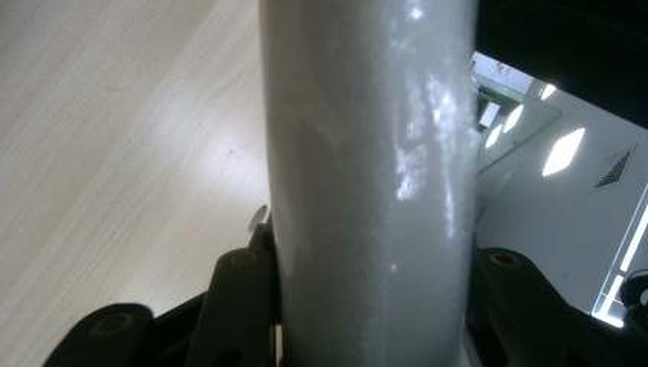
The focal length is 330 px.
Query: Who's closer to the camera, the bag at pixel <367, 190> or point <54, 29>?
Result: the bag at pixel <367, 190>
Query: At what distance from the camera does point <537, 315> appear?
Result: about 6.1cm
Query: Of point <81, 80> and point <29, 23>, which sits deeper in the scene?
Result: point <81, 80>
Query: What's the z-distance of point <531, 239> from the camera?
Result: about 171.0cm
